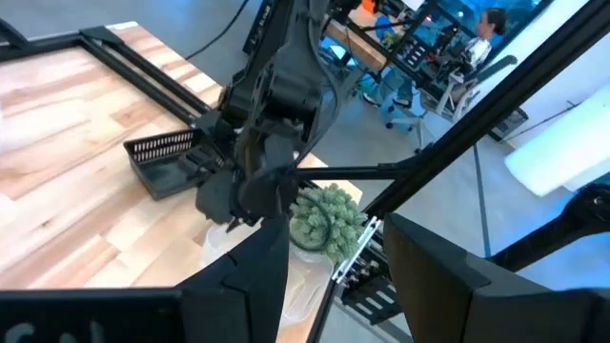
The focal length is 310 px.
Operator: In comparison with the plant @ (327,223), is the black basket @ (176,158) positioned left or right in the photo?
A) left
B) right
Robot: A)
Operator: Is the black basket @ (176,158) more than 0.064 m wide?
A) No
B) Yes
Robot: B)
Operator: Relative to the plant, is the black basket @ (176,158) up or down in the image?
A) down
B) up
Robot: B)
